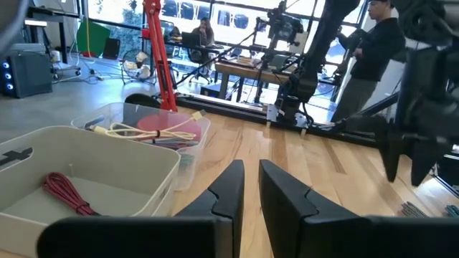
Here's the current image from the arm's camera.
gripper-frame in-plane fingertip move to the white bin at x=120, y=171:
17.0 centimeters to the left and 11.2 centimeters down.
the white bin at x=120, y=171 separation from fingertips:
28.1 centimeters.
